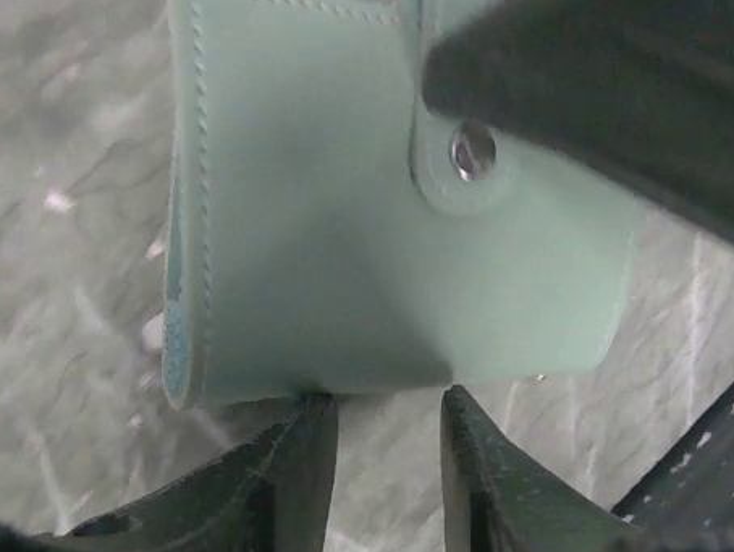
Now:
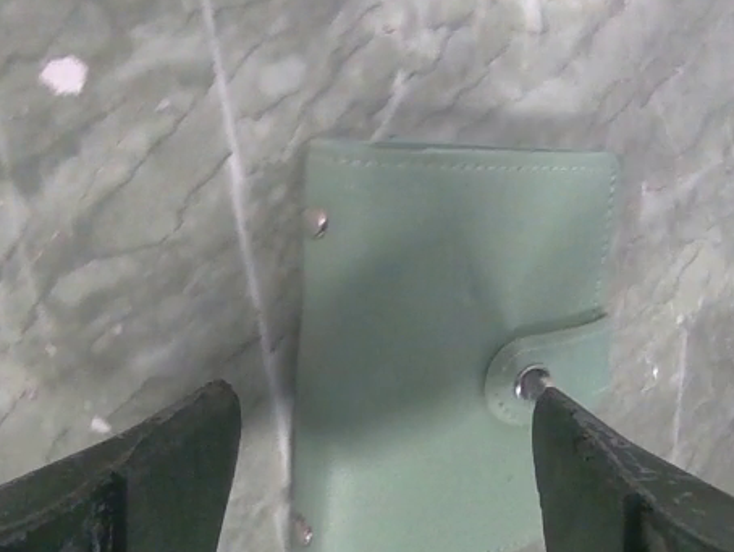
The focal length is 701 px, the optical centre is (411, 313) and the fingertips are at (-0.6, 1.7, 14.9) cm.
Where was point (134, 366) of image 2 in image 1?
[97, 124]
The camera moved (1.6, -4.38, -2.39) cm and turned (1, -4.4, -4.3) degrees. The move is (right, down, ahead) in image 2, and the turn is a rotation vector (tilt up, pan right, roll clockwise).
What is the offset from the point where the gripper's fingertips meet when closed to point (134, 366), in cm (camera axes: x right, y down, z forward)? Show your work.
In image 1: (97, 124)
Lens distortion: small
Without the rotation = (97, 124) rotated by (-1, 4.4, 4.3) degrees = (175, 122)
Parallax in y = 122 - 366 = -244 px
Pixels from centre = 122 - 313 = -191 px
Depth = (focal length * move down - pixels from centre * move ahead) / parallax = (701 * (-4.38) - (-191) * (-2.39)) / (-244) = (-3070.38 - 456.49) / (-244) = -3526.87 / (-244) = 14.5 cm
Right of the camera = (x - centre x) * depth / focal length = (134 - 411) * 14.5 / 701 = -5.7 cm
Down from the camera = (y - centre y) * depth / focal length = (366 - 313) * 14.5 / 701 = 1.1 cm
From the fingertips = (right, down, depth) - fingertips = (-5.7, 1.1, 14.5) - (-0.6, 1.7, 14.9) = (-5.1, -0.6, -0.4) cm
Would closing now pinch that exact spot? no
